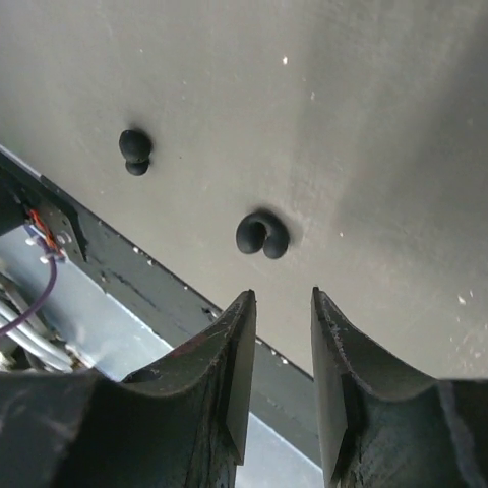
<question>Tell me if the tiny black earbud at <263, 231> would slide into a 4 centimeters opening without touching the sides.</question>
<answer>yes</answer>
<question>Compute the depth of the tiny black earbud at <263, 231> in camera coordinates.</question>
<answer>198 millimeters</answer>
